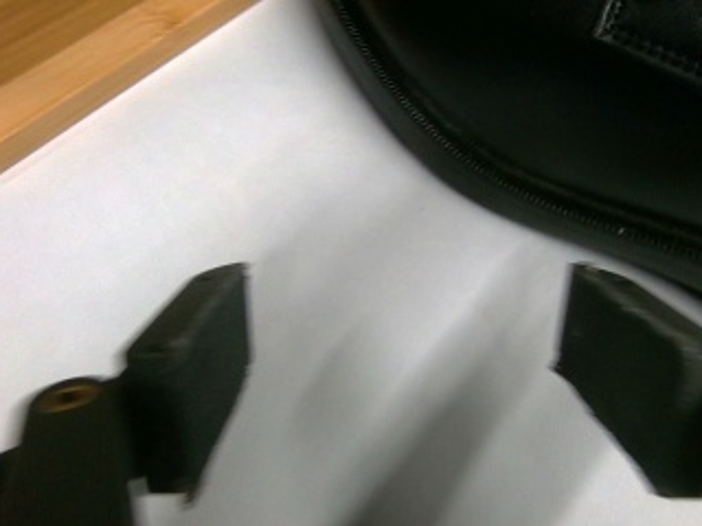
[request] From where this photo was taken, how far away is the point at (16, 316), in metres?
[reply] 0.138 metres.
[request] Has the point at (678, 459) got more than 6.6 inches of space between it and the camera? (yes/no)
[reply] No.
